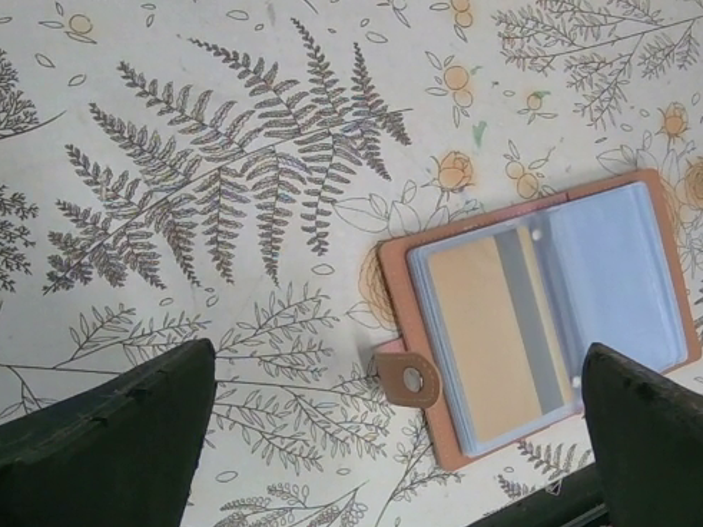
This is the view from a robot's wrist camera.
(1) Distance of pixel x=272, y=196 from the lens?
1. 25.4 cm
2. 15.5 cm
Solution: 1
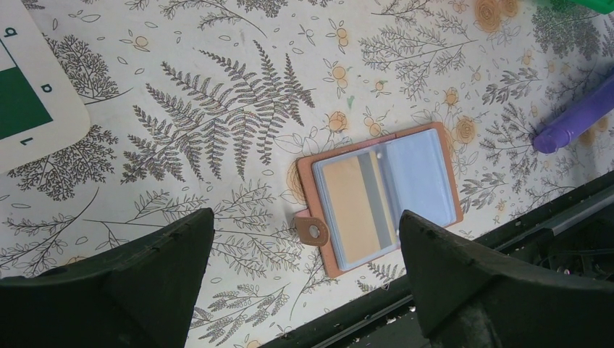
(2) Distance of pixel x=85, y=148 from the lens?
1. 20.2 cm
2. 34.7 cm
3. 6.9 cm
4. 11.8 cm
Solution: 1
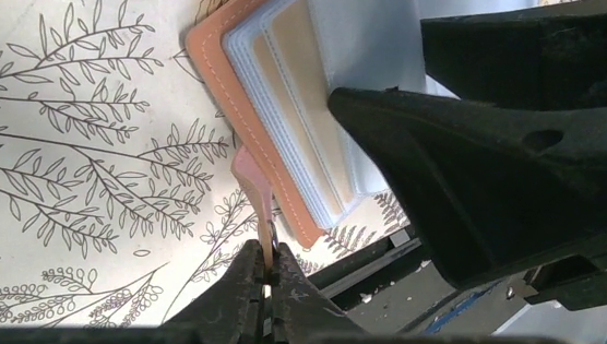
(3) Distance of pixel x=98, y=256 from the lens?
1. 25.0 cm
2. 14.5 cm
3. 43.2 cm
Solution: 2
